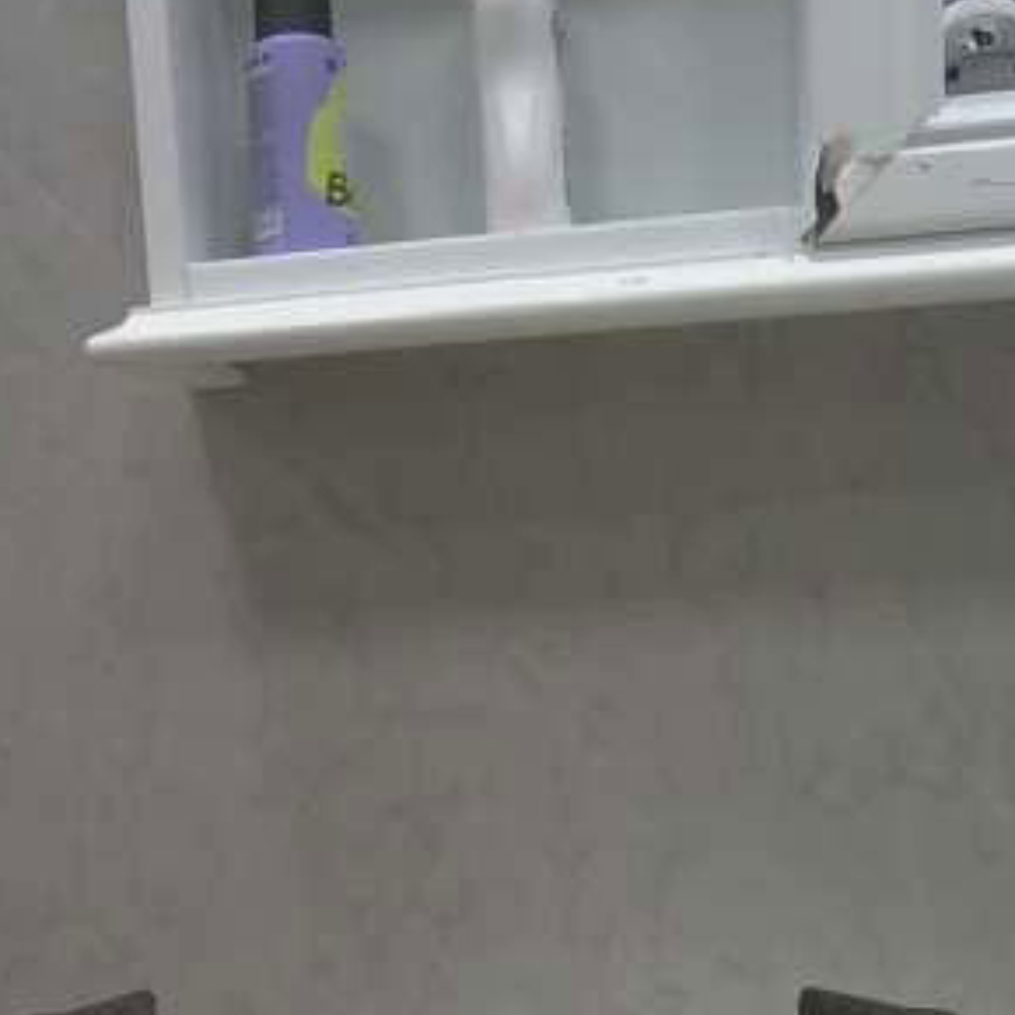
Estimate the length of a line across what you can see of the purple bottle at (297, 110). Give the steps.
Physical size ~ 3.9 cm
Edge pixels: (249, 112), (340, 110)
Apparent size = sqrt((340 - 249)**2 + (112 - 110)**2) = 91 px
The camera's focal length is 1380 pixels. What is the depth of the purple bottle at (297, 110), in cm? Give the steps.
Distance = focal length * physical size / apparent size = 1380 * 3.9 / 91 = 59.1 cm
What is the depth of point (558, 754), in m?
0.68
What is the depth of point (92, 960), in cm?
74.6
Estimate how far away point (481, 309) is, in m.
0.54
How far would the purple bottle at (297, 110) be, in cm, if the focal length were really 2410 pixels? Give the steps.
Distance = focal length * physical size / apparent size = 2410 * 3.9 / 91 = 103.3 cm
